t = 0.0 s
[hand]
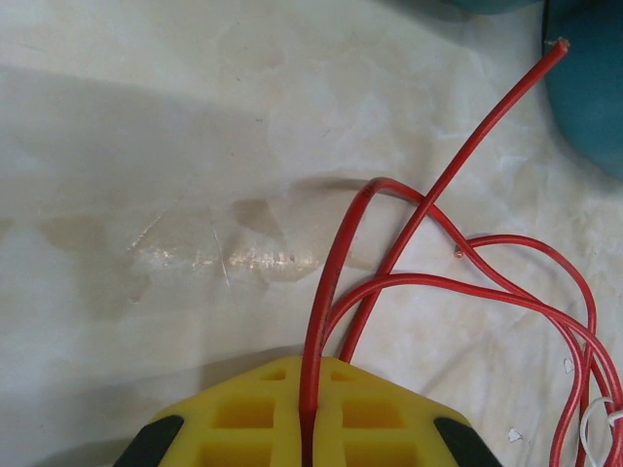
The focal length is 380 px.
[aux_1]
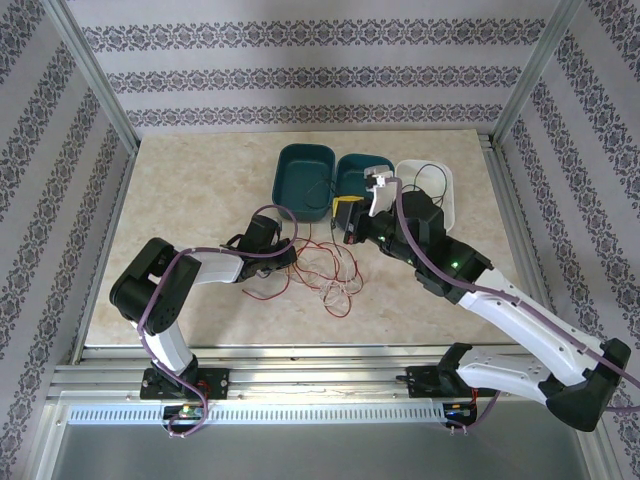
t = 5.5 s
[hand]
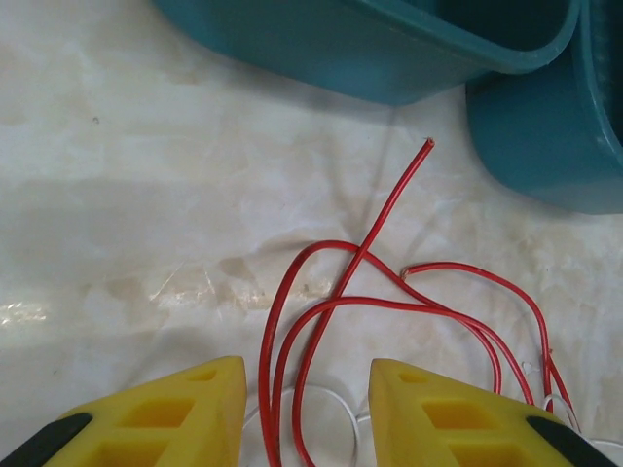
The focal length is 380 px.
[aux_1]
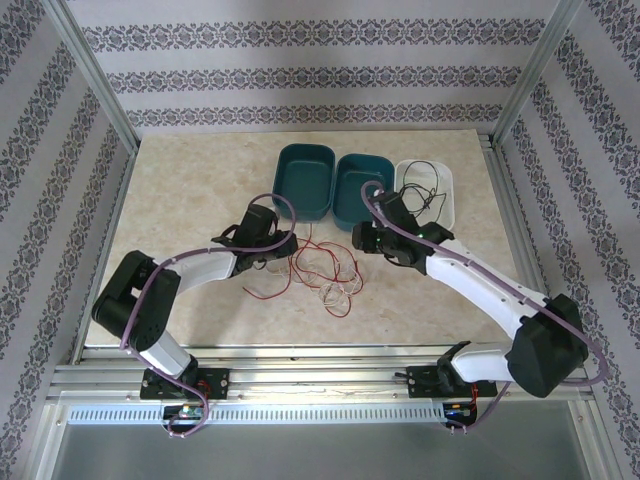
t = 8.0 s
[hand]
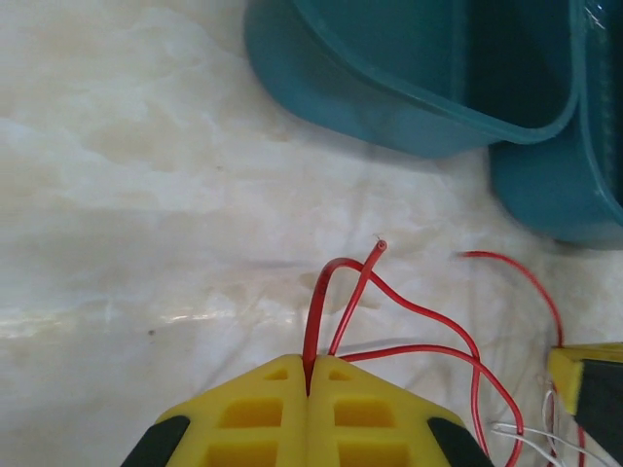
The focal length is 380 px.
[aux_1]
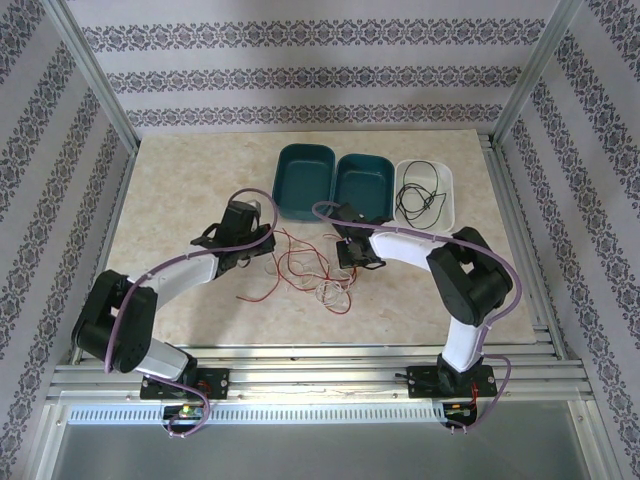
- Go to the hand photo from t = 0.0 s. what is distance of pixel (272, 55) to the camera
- 3.6 inches
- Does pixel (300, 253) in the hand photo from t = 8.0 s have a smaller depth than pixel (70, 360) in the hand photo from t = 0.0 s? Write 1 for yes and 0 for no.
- 0
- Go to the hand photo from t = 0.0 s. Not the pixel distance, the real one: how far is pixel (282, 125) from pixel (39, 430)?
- 3.1 inches
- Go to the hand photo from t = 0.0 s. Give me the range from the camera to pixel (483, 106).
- 5.5 inches
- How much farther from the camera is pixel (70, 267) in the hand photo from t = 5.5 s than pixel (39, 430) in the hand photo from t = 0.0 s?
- 1.9 inches
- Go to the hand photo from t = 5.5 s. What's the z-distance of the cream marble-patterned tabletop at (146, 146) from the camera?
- 5.0 inches
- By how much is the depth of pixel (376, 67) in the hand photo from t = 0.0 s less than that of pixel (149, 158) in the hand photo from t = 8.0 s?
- 1.8 inches
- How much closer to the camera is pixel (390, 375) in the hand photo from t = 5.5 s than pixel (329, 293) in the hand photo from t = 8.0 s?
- 4.1 inches
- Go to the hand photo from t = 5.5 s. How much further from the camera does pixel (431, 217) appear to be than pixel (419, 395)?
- 4.5 inches
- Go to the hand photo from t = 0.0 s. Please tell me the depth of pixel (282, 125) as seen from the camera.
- 3.7 inches
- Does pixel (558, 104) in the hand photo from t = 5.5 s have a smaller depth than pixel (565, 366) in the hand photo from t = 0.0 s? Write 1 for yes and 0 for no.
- 1
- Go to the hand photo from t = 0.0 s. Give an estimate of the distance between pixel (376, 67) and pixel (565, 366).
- 6.4 inches
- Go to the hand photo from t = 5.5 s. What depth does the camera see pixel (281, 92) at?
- 6.1 inches
